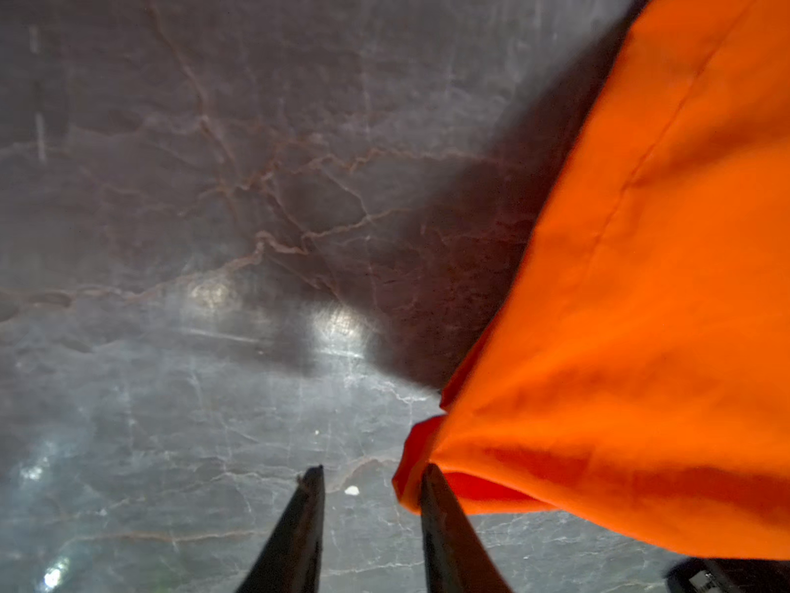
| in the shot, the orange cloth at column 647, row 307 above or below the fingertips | above |
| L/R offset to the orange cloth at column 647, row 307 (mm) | 92 right |
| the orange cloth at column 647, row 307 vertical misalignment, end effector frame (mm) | 35 up |
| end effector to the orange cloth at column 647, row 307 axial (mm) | 34 |
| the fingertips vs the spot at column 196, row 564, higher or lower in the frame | higher |
